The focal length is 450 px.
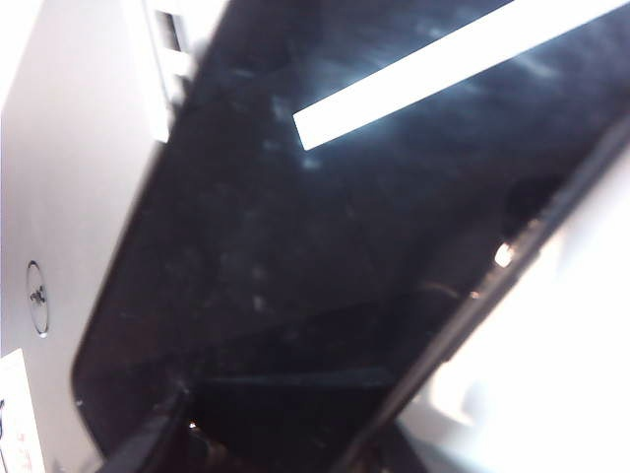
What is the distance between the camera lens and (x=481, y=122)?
74 millimetres

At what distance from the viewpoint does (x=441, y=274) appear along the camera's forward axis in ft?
0.27

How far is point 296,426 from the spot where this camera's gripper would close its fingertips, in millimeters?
10

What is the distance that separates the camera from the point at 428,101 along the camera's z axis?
79 millimetres

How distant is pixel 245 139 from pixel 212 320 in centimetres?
4.8

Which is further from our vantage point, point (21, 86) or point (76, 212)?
point (21, 86)

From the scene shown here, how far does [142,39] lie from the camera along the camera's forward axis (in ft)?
0.41

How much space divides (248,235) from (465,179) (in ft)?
0.17

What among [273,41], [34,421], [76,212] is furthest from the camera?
[34,421]

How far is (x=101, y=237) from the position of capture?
160 millimetres

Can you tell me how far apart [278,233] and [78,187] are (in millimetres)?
110

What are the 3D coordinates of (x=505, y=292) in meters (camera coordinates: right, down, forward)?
(0.032, 0.010, 0.078)

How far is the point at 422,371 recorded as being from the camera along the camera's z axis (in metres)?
0.09

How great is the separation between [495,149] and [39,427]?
0.971 feet

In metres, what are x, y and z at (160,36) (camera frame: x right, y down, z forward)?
(-0.046, -0.057, 0.130)

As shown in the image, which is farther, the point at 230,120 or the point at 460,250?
the point at 230,120

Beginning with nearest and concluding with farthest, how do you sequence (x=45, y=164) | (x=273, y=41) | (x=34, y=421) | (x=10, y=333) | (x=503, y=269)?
(x=503, y=269)
(x=273, y=41)
(x=45, y=164)
(x=34, y=421)
(x=10, y=333)

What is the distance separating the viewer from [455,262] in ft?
0.26

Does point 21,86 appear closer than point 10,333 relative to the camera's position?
Yes

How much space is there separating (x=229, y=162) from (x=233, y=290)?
0.104 ft

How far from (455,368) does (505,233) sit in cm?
2.9

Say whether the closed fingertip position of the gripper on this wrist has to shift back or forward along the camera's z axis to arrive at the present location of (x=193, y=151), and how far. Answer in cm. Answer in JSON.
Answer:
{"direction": "forward", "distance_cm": 2.3}

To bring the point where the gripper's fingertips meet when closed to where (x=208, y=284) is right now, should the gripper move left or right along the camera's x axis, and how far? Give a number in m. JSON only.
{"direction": "left", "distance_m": 0.021}

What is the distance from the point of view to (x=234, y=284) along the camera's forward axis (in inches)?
4.38

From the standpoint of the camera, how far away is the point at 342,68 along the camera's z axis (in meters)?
0.09

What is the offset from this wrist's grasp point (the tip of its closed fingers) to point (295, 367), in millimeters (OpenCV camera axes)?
(3, -7, 7)

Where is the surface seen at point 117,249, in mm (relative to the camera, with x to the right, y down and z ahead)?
(-68, 5, 151)
